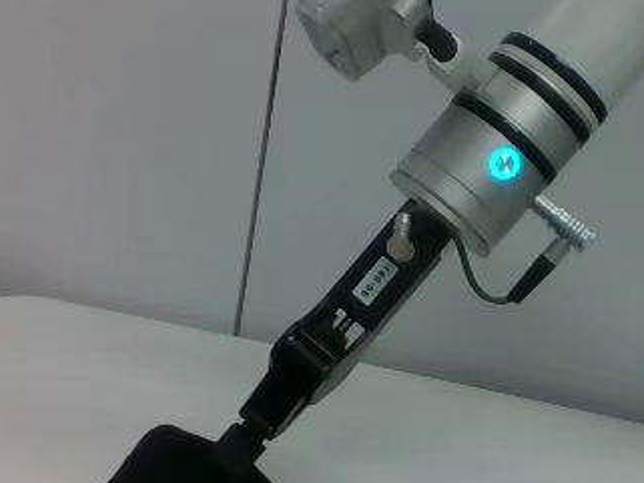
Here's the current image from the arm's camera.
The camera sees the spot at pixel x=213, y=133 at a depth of 824 mm.
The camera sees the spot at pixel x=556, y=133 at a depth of 496 mm.
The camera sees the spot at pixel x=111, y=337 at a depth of 793 mm.
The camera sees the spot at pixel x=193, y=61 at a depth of 815 mm.
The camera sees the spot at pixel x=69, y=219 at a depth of 851 mm.
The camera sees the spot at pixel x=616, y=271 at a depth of 799 mm.
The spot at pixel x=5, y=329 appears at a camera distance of 776 mm.
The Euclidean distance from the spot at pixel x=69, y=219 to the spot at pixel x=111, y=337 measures 104 mm.
